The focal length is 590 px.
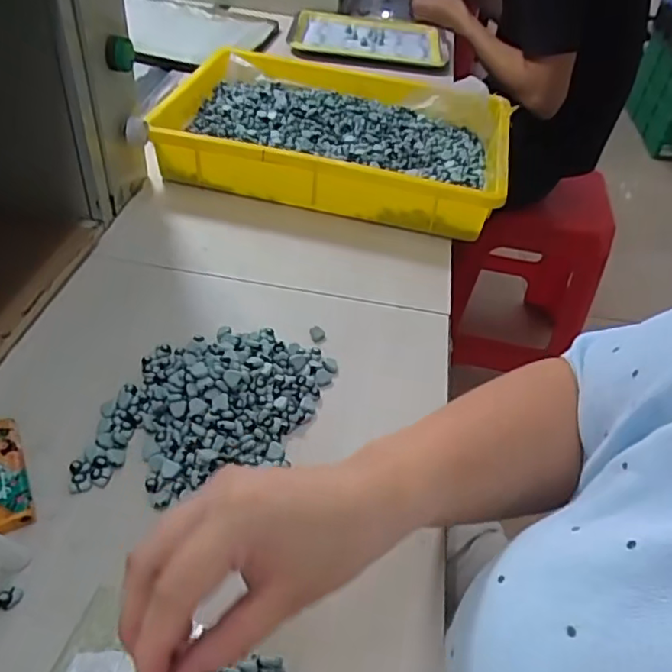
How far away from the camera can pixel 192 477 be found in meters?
0.377

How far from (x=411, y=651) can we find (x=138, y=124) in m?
0.494

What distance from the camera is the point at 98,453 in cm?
38.6

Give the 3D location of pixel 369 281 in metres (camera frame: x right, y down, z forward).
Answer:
(0.031, -0.050, 0.543)

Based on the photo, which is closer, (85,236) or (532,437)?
(532,437)

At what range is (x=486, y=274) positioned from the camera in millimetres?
1705

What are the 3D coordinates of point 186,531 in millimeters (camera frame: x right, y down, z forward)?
(-59, 77, 235)

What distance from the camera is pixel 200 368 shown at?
0.420 metres

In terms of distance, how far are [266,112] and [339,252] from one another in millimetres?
264

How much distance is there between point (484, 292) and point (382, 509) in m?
1.545

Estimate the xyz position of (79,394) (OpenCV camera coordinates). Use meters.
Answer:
(-0.183, 0.042, 0.426)

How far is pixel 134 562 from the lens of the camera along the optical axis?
23.7 centimetres

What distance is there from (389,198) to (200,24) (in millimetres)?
711

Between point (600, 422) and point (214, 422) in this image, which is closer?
point (600, 422)

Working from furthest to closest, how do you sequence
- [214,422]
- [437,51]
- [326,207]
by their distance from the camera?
[437,51], [326,207], [214,422]

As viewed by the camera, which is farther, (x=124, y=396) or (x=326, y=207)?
(x=326, y=207)

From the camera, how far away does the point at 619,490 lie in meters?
0.260

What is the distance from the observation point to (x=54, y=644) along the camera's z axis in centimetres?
31.0

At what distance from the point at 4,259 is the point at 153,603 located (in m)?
0.422

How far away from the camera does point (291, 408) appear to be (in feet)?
1.391

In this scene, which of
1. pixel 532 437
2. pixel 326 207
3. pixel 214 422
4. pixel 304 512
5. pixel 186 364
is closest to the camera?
pixel 304 512

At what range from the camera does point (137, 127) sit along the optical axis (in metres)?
0.559

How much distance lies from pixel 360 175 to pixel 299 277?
0.123 m
